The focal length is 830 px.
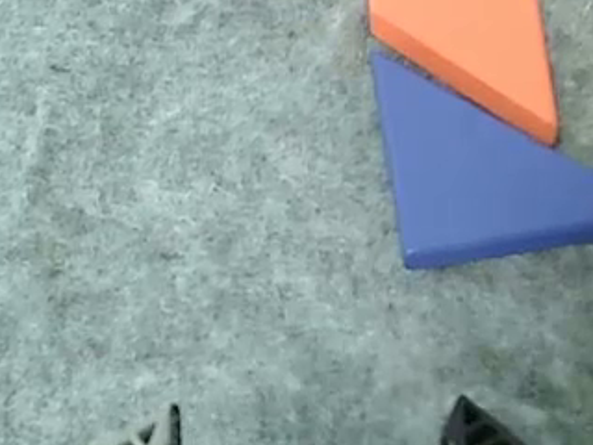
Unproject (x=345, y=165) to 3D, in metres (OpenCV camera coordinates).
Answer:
(0.010, -0.012, 0.181)

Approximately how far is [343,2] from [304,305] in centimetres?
7.4

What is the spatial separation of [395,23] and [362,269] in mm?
53

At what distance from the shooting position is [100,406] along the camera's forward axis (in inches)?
6.55

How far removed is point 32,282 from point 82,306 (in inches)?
0.53

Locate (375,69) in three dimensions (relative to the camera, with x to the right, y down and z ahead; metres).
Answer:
(0.016, -0.032, 0.179)

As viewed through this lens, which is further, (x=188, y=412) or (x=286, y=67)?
(x=286, y=67)

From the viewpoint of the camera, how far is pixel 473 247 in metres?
0.16

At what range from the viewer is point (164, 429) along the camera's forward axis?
117mm

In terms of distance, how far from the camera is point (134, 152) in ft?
0.62

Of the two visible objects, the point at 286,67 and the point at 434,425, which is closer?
the point at 434,425

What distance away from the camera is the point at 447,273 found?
0.552 ft

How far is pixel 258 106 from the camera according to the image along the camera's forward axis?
19.0cm

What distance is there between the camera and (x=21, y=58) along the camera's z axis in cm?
20.3

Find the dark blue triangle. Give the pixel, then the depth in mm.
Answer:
(495,186), 164 mm

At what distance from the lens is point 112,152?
18.9 cm

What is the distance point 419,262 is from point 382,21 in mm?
55
